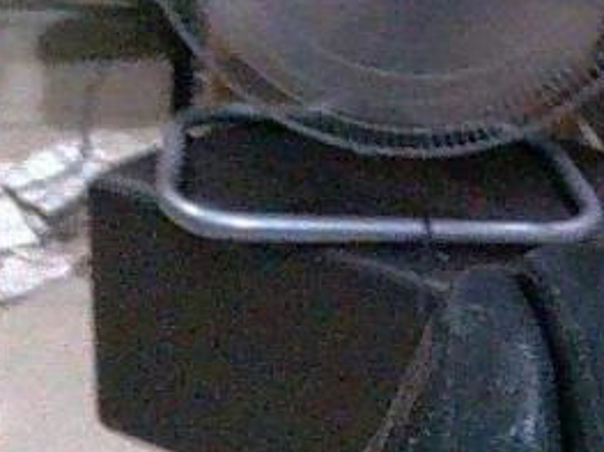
(1) how far away is pixel [120, 281] from the camera in this shot
Solution: 92.0 centimeters.
(2) What's the depth to pixel [467, 212]?
Solution: 86.7 centimeters.
(3) What's the distance from my viewpoint to pixel [21, 304]?
Solution: 119.0 centimeters.
(4) What is the depth value of pixel [377, 278]?
Solution: 80.8 centimeters.
